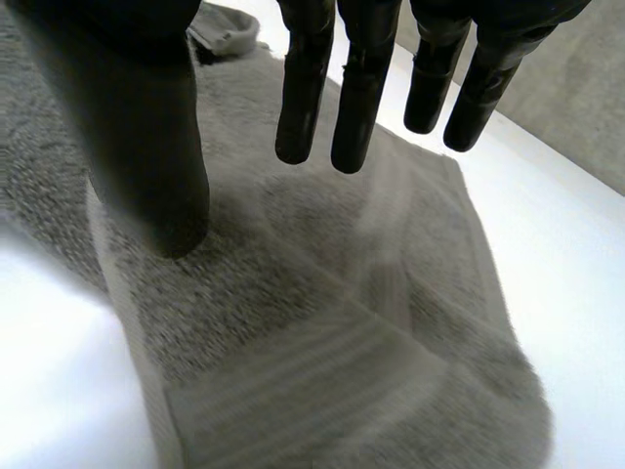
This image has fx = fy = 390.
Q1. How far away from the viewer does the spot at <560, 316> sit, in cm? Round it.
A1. Around 35 centimeters.

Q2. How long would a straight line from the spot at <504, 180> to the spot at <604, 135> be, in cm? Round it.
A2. It comes to 22 centimeters.

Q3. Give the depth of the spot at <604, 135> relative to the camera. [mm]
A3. I'd estimate 567 millimeters.

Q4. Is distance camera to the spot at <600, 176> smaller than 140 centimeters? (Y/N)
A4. Y.

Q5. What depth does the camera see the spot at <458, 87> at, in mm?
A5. I'd say 691 millimeters.

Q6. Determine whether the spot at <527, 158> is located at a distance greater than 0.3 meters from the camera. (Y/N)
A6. Y.

